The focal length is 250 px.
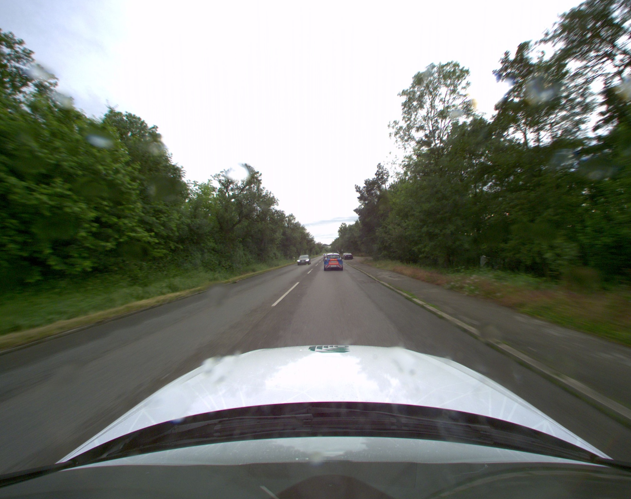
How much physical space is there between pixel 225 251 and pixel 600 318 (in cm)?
2301

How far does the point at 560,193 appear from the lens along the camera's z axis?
411 inches

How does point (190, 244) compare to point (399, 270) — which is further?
point (190, 244)

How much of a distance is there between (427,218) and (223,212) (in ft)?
55.6

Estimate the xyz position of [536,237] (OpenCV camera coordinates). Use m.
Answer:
(9.32, -0.48, 10.02)

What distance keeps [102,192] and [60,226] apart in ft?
7.36

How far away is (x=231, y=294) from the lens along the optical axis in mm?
10291

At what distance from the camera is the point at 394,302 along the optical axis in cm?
738

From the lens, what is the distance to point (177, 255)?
18.6 meters

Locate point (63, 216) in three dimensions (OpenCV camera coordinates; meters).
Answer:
(-9.51, -1.22, 9.72)

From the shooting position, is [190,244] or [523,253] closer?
[523,253]

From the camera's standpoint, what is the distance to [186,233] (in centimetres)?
1908

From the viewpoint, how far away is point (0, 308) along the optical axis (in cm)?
760

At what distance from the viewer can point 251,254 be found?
3231cm

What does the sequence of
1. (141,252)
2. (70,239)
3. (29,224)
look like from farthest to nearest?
1. (141,252)
2. (70,239)
3. (29,224)

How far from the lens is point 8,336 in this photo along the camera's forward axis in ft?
18.6

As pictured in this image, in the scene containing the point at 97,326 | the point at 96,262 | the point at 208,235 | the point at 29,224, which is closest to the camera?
the point at 97,326

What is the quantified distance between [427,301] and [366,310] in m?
1.91

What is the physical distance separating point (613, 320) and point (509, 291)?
2.36 metres

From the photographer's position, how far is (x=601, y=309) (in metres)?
4.19

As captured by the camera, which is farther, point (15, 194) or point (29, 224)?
point (29, 224)

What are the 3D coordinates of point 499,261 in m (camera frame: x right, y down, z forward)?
(14.07, 0.94, 18.23)

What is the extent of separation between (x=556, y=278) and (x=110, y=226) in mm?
18331
